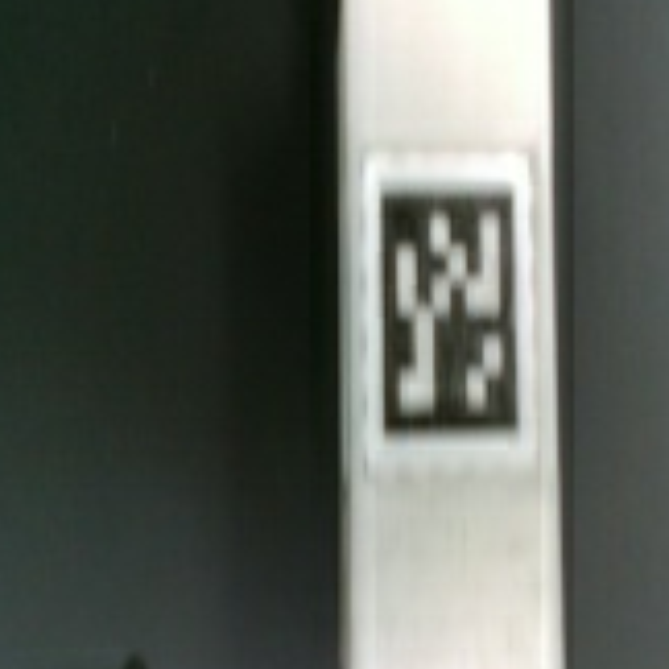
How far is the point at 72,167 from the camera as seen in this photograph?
126mm

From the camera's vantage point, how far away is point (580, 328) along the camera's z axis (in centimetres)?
12.5

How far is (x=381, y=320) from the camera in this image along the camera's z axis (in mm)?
94

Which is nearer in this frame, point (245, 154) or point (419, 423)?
point (419, 423)

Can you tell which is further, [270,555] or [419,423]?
[270,555]

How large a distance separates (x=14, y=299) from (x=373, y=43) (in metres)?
0.073

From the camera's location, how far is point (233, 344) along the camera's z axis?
124 millimetres

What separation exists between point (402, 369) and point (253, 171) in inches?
1.82

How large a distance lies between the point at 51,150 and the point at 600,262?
10.5cm

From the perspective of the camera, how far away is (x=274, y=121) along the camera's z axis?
127 millimetres

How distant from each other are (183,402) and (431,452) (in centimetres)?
5.2

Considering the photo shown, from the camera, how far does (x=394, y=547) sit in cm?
9.1

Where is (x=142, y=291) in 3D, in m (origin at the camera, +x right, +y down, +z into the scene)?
(-0.036, -0.004, 0.125)

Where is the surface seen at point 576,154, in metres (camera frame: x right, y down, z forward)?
(0.048, -0.020, 0.127)

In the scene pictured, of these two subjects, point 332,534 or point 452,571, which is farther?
point 332,534

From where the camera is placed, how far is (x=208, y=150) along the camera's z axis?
127 millimetres

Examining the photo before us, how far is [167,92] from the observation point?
12.7 cm

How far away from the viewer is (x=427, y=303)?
3.72 inches

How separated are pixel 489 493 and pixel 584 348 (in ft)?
0.143

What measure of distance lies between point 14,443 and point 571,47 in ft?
0.373

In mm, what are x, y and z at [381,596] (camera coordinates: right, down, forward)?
(7, 21, 91)
